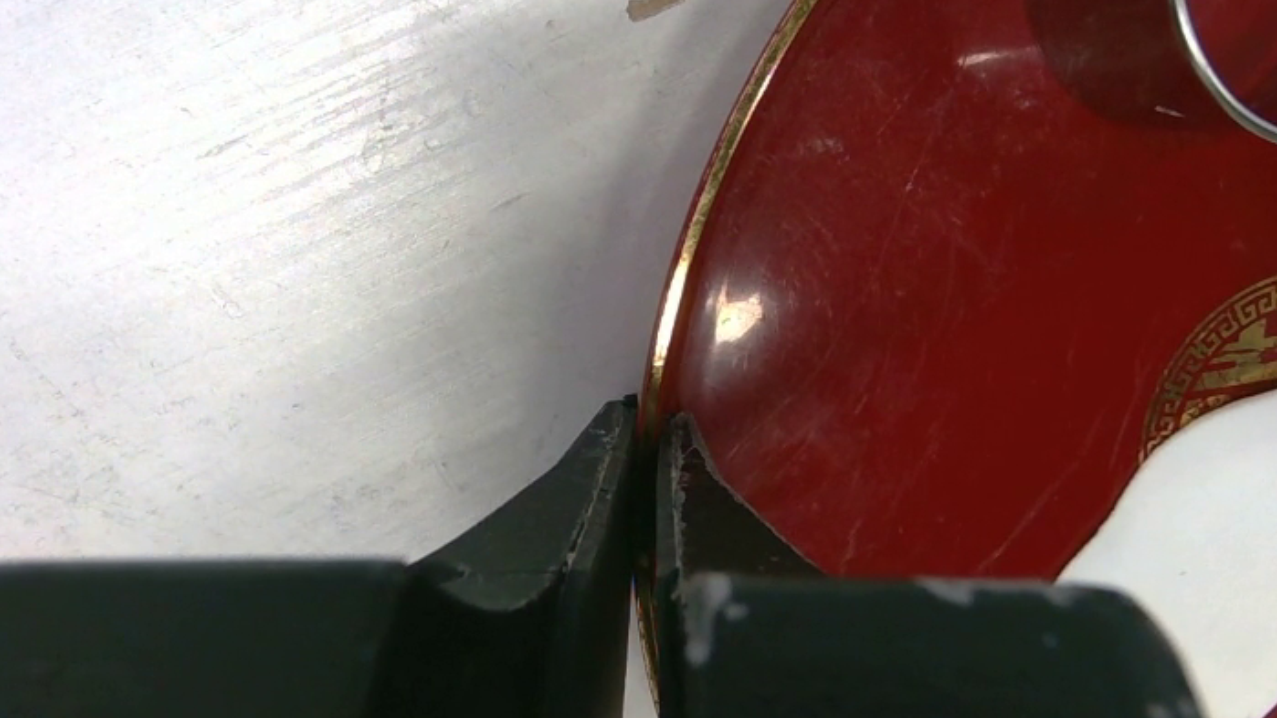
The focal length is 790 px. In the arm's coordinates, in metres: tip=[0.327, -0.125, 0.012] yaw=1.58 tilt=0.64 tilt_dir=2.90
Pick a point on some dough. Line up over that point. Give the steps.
Dough: at (1241, 539)
Spot straight below the gripper: (644, 416)
Offset right in the picture ≈ 0.147 m
Offset up in the picture ≈ -0.042 m
Picture right, in the arm's axes = (cos(yaw), sin(yaw)) = (cos(1.58), sin(1.58)) = (-0.009, 1.000)
Picture up, in the arm's axes = (-sin(yaw), cos(yaw)) = (-1.000, -0.009)
Move = offset right · picture right + offset up · picture up = 0.147 · (-0.009, 1.000) + (-0.042) · (-1.000, -0.009) = (0.041, 0.147) m
New position = tip + move = (0.327, -0.125) + (0.041, 0.147) = (0.368, 0.022) m
Length of the move = √(0.041² + 0.147²) = 0.153 m
Lined up to begin with (within 0.02 m)? 0.153 ≥ 0.02, so no
